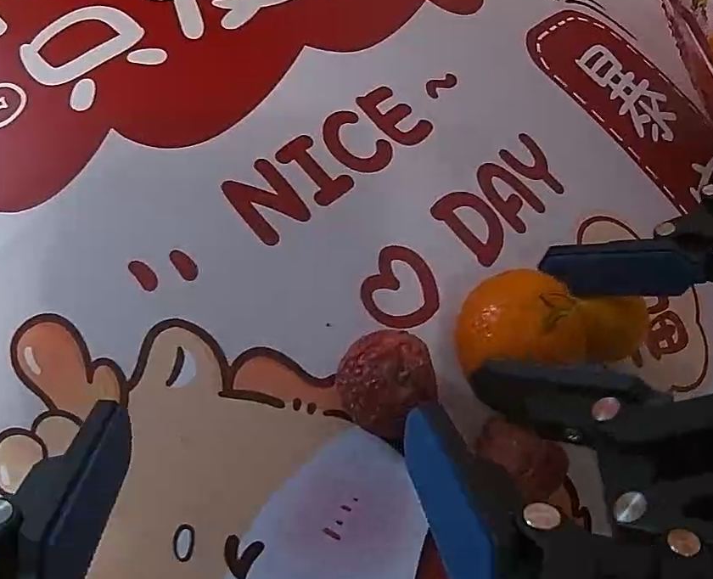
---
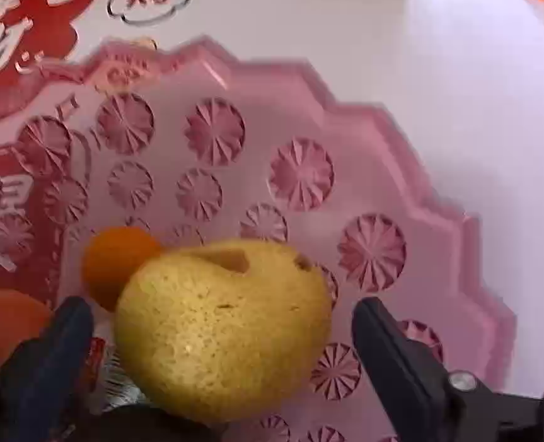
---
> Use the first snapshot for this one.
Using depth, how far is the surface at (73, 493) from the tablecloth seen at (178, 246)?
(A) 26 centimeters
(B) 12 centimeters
B
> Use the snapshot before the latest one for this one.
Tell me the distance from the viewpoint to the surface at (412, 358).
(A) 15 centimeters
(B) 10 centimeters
A
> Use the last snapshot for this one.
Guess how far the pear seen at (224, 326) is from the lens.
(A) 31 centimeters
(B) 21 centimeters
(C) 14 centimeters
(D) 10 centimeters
D
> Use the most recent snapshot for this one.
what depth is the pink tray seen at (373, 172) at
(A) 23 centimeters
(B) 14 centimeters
B
